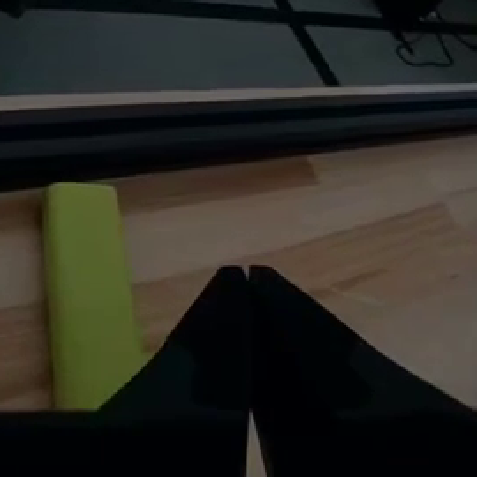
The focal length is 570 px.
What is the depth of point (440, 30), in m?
2.382
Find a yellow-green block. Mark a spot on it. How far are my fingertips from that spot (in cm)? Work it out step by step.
Where the fingertips would meet: pixel (245, 294), depth ~ 11.0 cm
Yellow-green block: pixel (96, 341), depth ~ 16.6 cm
Forward = object depth - fingertip depth = 16.6 - 11.0 = 5.6 cm
Right of the fingertips ~ -3.8 cm
Down from the fingertips ~ 2.4 cm
Distance = sqrt(forward**2 + right**2 + down**2) = sqrt(5.6**2 + (-3.8)**2 + 2.4**2) = 7.2 cm
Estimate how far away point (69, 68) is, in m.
1.416
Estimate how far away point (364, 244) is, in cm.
25.7
